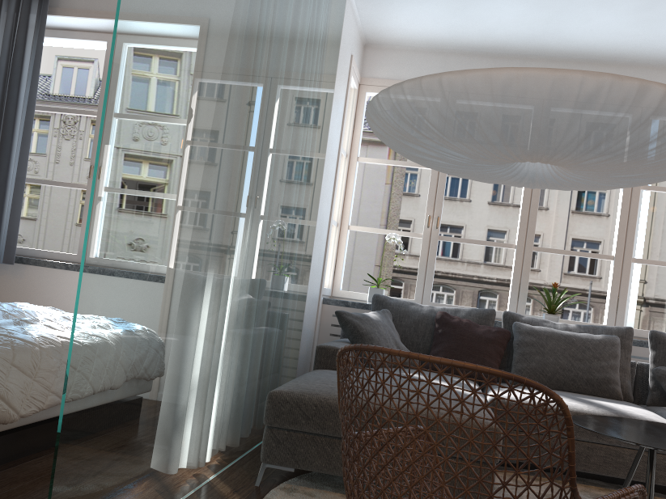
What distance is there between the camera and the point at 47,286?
4.81 meters

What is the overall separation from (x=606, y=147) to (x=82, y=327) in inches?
73.2

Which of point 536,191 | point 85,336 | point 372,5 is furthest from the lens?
point 536,191

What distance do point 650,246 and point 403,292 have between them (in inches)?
791

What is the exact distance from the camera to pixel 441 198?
540 centimetres

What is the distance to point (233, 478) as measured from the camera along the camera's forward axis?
300cm

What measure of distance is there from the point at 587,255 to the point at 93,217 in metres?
4.24

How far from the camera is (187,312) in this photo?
8.03 feet

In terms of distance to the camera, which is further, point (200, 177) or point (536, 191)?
point (536, 191)

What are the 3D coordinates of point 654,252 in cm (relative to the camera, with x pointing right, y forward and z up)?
(2296, 5159, -25)

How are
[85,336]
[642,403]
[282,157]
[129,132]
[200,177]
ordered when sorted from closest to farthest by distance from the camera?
[85,336], [129,132], [200,177], [282,157], [642,403]

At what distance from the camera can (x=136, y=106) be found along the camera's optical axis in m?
1.90

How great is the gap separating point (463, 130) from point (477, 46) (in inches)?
116

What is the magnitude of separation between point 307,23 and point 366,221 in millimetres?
59859

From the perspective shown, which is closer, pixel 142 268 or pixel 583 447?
pixel 142 268

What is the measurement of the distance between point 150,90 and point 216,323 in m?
1.08

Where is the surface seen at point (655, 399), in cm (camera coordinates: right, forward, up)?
(197, 436, -91)

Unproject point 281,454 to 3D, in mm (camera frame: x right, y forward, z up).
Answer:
(-214, 2922, -850)

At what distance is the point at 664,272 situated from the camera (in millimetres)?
51023

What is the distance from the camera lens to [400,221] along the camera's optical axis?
63.3m

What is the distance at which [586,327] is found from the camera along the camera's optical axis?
464 cm

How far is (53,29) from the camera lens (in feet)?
17.2

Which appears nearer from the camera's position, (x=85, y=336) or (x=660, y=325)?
(x=85, y=336)
